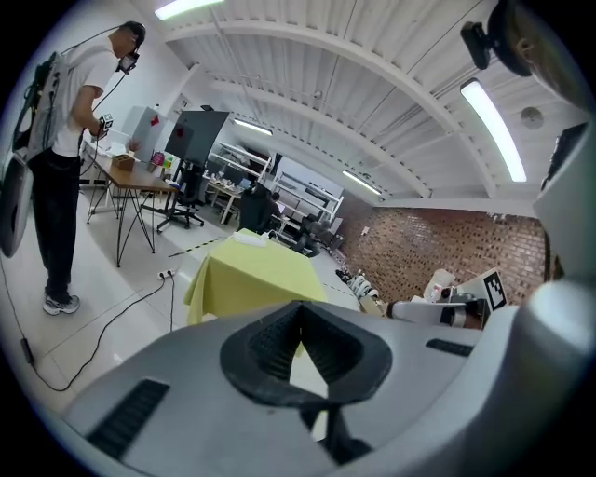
> From where the camera sits, does the spot at [169, 265] lie nearer than the spot at [375, 277]? Write 1 for yes and 0 for no.
1
> How far off is the spot at [419, 158] from whoever took this picture? Reply in plain English.
Its depth is about 1.83 meters.
> Does the camera see the spot at [414, 150] at a greater distance than the spot at [181, 274]? Write 1 for yes and 0 for no.
1
> what is distance of the spot at [264, 188] to the camera
Reply in plain English.
That's 1.57 meters.
> What's the depth to the spot at [390, 222]? Reply in plain English.
The spot at [390, 222] sits about 3.39 meters away.
